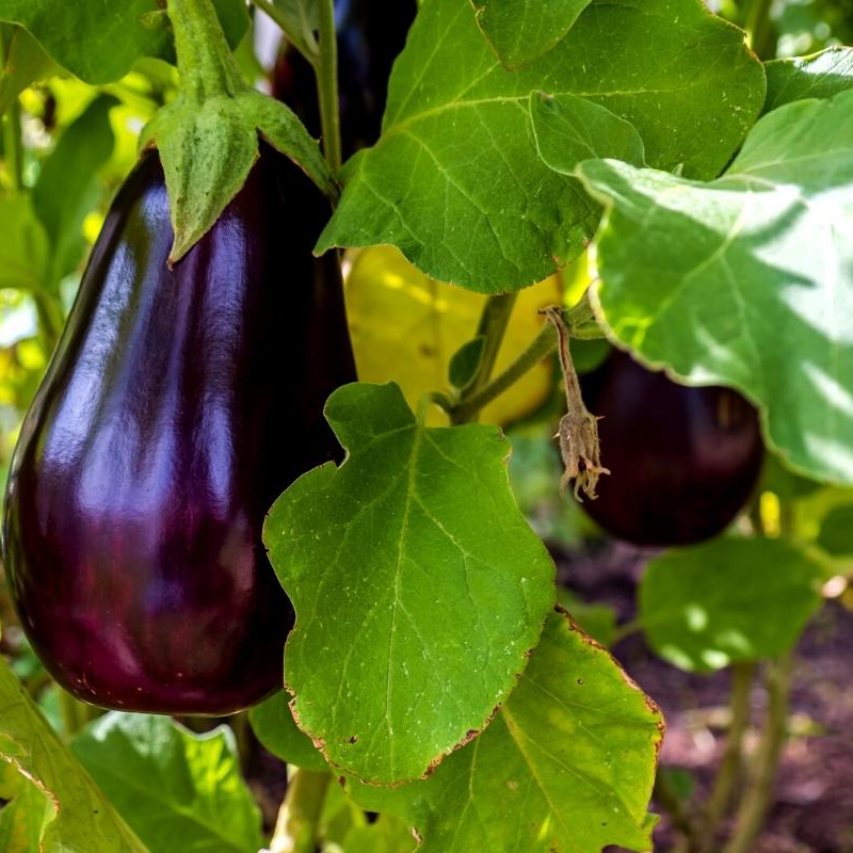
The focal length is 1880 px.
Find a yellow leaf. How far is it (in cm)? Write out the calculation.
Position in the image: (435, 331)
Endpoints: (345, 294), (552, 376)
Span in the image = sqrt((552 - 345)^2 + (376 - 294)^2) = 223 px
Real span ≈ 8.4 cm
Depth = focal length * real span / span in the image = 1880 * 8.4 / 223 = 70.8 cm
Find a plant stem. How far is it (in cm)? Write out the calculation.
Position in the image: (730, 751)
Endpoints: (709, 848), (750, 661)
Span in the image = sqrt((750 - 709)^2 + (848 - 661)^2) = 191 px
Real span ≈ 10.5 cm
Depth = focal length * real span / span in the image = 1880 * 10.5 / 191 = 103.4 cm
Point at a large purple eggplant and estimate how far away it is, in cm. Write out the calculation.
Position in the image: (176, 449)
Endpoints: (115, 706), (264, 146)
Span in the image = sqrt((264 - 115)^2 + (706 - 146)^2) = 579 px
Real span ≈ 15.5 cm
Depth = focal length * real span / span in the image = 1880 * 15.5 / 579 = 50.3 cm
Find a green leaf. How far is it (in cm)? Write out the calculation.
Position in the image: (403, 588)
Endpoints: (399, 391), (399, 779)
Span in the image = 779 - 391 = 388 px
Real span ≈ 10.2 cm
Depth = focal length * real span / span in the image = 1880 * 10.2 / 388 = 49.4 cm
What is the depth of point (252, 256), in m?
0.509
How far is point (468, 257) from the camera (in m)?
0.495
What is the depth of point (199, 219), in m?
0.502
